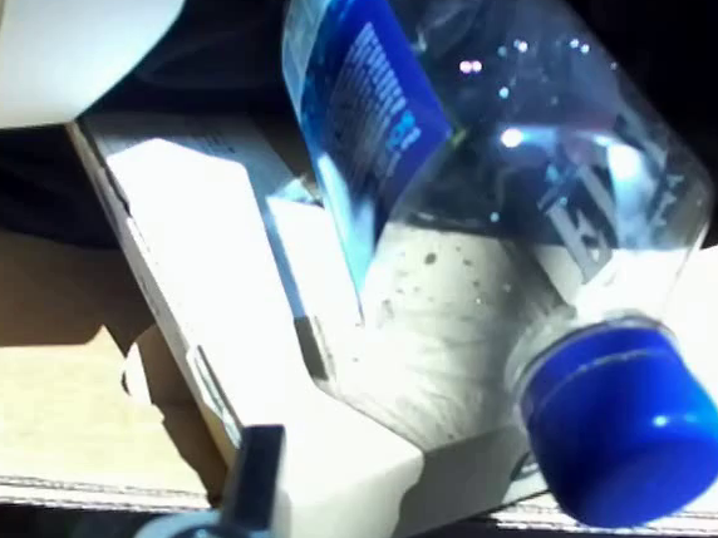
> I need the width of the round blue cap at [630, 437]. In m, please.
0.028 metres
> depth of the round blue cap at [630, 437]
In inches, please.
5.4 inches
